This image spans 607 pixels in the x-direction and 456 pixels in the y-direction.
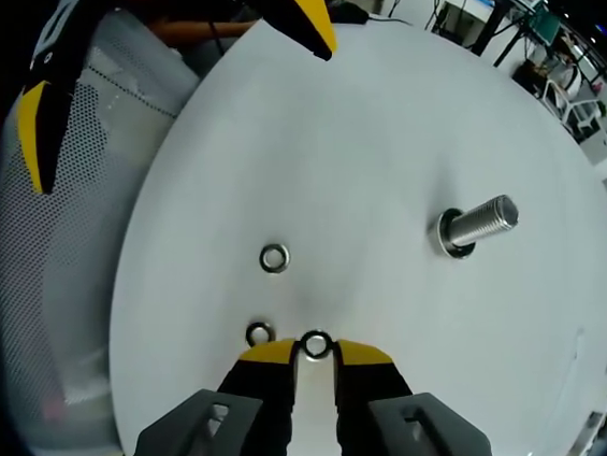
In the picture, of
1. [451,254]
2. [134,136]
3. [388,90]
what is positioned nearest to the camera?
[451,254]

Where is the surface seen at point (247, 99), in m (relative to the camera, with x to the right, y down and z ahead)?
(-0.050, -0.116, 0.177)

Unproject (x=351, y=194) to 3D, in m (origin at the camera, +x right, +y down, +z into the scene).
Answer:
(0.033, -0.023, 0.151)

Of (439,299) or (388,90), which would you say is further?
(388,90)

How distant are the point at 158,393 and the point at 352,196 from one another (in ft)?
0.691

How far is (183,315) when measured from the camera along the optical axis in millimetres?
131

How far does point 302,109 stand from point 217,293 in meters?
0.155

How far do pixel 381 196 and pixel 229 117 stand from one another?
0.139 m

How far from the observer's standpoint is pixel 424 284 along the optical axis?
0.443 feet

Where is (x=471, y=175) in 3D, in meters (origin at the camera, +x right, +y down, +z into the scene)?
(0.146, -0.048, 0.157)

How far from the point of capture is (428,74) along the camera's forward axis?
0.633ft

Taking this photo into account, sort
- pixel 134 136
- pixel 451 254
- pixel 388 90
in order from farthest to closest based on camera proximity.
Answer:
1. pixel 388 90
2. pixel 134 136
3. pixel 451 254

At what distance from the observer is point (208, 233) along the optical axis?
5.74 inches

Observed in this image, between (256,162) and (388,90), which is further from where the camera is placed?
(388,90)

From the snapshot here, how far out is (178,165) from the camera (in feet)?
0.529

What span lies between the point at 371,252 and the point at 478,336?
0.115 metres

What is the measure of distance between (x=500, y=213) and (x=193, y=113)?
0.789ft

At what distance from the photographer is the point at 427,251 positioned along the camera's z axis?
14.1 cm

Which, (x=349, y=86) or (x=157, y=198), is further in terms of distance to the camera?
(x=349, y=86)

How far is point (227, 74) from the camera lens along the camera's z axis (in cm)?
19.0

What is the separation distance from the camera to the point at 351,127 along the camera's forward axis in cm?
16.7

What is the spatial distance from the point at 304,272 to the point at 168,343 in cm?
11.2

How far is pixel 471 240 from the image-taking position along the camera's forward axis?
0.110 meters
